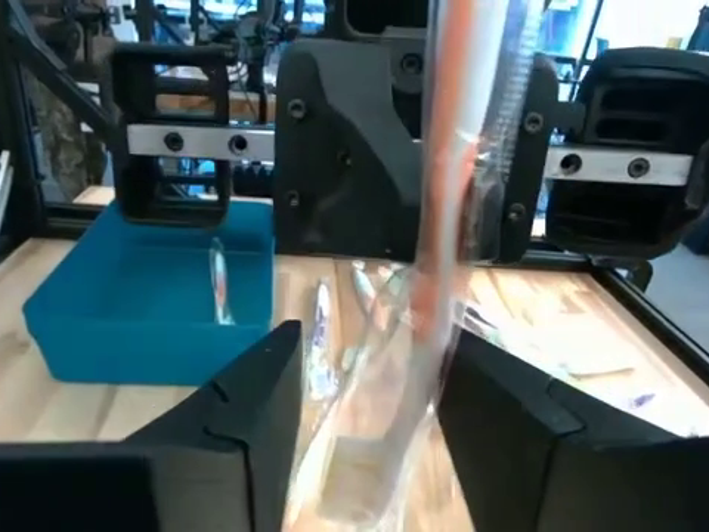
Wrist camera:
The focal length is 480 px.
**Question:** How much distance separates the camera from the spot at (250, 404) (mm)? No need to be exact. Just the number.
**Answer:** 67

**Question:** Tell me the distance from the camera to the spot at (31, 370). Measure in mm. No need to be exact. Just the number.
**Answer:** 373

**Question:** Please determine how far apart the spot at (621, 219) and the spot at (250, 404) are. Measure in mm. No need to be exact. Just the number.
**Answer:** 146

**Question:** Give the range difference of the spot at (231, 302) relative to the spot at (621, 219). Measure in mm. No need to be exact. Just the number.
**Answer:** 326

**Question:** What's the camera depth reading for the spot at (536, 424) (mm)? No need to be exact. Just the number.
**Answer:** 64

**Question:** Distance between the spot at (231, 302) and the spot at (536, 424) please
Measure in mm. No need to be exact. Just the number.
**Answer:** 453

